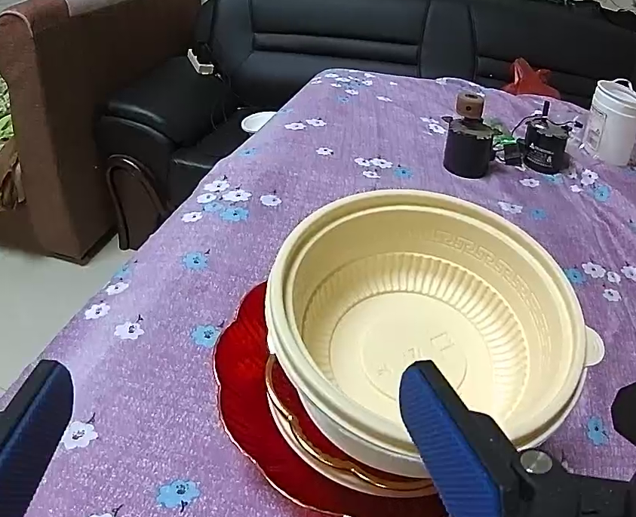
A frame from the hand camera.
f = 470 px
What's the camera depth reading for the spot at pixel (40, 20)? 962mm.
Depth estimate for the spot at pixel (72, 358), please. 289mm.
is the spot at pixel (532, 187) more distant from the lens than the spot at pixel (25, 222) No.
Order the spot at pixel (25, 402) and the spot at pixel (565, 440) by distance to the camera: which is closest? The spot at pixel (25, 402).
